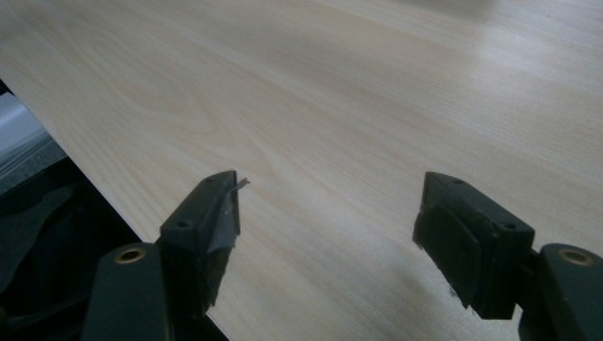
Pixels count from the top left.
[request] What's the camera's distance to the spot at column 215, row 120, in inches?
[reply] ~7.0 inches
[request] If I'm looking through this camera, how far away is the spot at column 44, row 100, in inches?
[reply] ~8.3 inches
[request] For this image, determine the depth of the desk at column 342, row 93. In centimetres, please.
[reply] ~17.5 centimetres
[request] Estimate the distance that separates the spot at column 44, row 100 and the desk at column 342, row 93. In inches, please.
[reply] ~7.9 inches
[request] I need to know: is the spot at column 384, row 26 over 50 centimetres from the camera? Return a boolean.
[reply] False
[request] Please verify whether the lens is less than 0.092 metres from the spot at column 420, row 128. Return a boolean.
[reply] False
